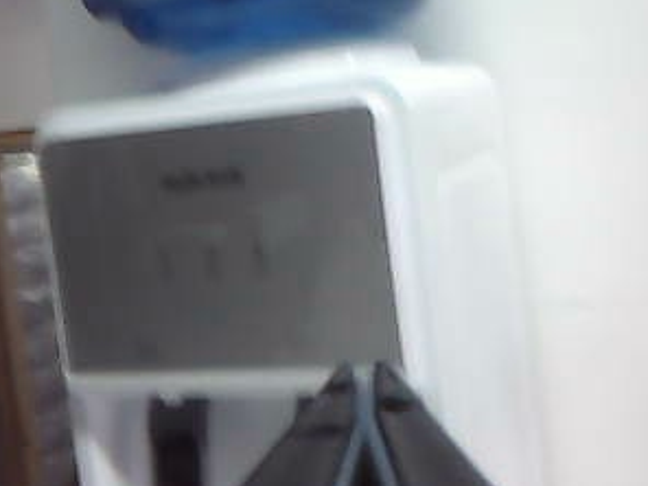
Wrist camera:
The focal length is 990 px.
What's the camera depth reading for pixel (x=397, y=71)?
62.6 centimetres.

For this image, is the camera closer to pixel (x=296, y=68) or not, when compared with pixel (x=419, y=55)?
Yep.

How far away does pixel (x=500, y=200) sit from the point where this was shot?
74.5 centimetres.

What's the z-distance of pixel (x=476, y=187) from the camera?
68.2 centimetres.

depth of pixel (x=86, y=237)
63.0 centimetres.

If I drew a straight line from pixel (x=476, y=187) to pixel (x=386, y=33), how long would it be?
13.2 centimetres.

